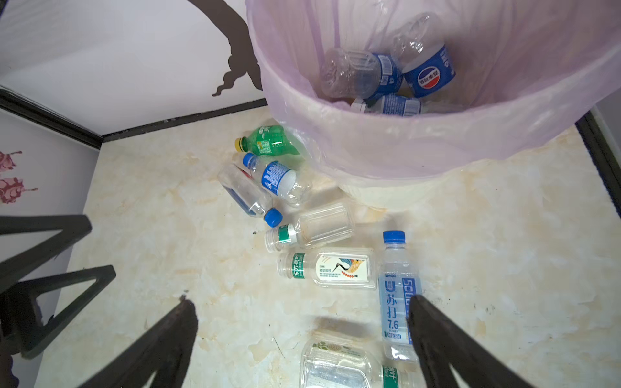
<question>Estimate the distance from the camera to pixel <209, 80>.</question>
<answer>0.532 m.</answer>
<question>Estimate the distance from the camera to pixel <433, 287>.</question>
<answer>0.341 m.</answer>
<question>From where the camera stands, is pixel <124, 360> or pixel <352, 259> closer?</question>
<answer>Pixel <124, 360>.</answer>
<question>depth from camera for pixel <467, 228></question>
<answer>0.351 m.</answer>
<question>the depth at pixel <426, 222>?</question>
<answer>0.370 m.</answer>
